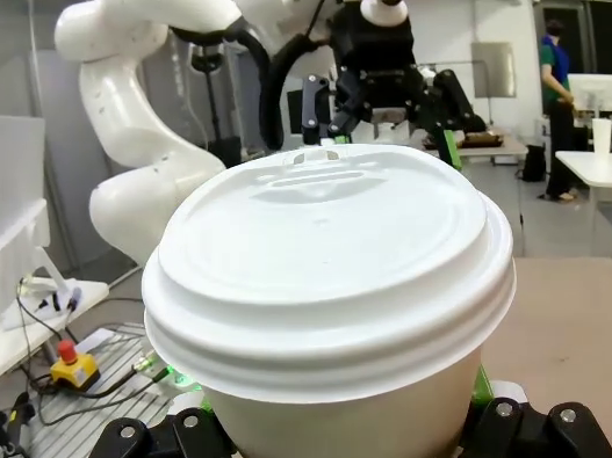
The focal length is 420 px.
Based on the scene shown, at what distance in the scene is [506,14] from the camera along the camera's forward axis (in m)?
4.708

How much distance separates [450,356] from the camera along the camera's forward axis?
68 mm

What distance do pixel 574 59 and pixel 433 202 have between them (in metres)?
5.841

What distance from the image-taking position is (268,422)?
79 mm

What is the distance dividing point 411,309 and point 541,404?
16.47 inches

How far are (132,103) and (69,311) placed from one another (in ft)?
1.650

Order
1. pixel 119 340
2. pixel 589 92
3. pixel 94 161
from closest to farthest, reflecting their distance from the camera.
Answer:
pixel 119 340 < pixel 94 161 < pixel 589 92

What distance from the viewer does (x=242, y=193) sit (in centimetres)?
10.4

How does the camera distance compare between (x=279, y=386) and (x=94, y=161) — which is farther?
(x=94, y=161)

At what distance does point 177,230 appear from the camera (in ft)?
0.304

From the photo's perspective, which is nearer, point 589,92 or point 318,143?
point 318,143

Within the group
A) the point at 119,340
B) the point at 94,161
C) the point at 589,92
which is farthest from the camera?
the point at 589,92

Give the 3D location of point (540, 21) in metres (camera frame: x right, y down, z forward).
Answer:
(3.013, -2.745, 4.449)

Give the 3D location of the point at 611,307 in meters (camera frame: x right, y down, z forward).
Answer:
(0.446, 0.113, 0.498)

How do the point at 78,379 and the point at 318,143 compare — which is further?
the point at 78,379

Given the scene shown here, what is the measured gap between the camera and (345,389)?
0.217ft

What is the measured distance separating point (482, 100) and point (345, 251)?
19.349ft

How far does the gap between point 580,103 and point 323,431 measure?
4.813 m

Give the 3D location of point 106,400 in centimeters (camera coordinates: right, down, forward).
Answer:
(-38.7, 32.5, 70.4)

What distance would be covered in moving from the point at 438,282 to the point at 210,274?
0.134ft

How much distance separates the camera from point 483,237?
7.6 centimetres

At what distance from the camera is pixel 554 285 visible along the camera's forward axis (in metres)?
0.598

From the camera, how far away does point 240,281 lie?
0.242 ft
